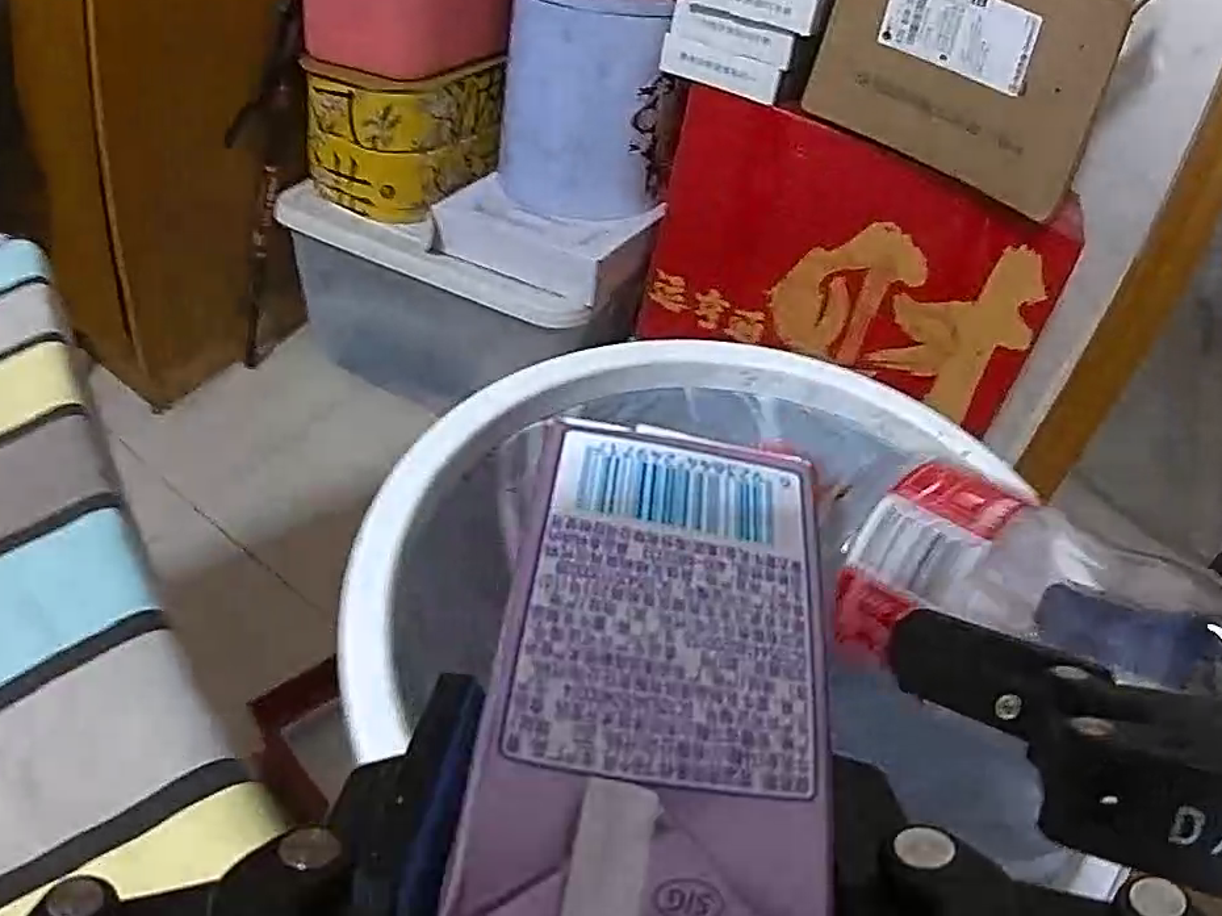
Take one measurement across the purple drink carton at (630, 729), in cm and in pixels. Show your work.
Real size ≈ 3.6 cm
Edge pixels: (485, 709), (830, 757)
Apparent size = √((830 - 485)² + (757 - 709)²) = 348 px
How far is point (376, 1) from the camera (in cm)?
67.4
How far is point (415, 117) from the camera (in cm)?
76.7
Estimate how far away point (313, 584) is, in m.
0.810
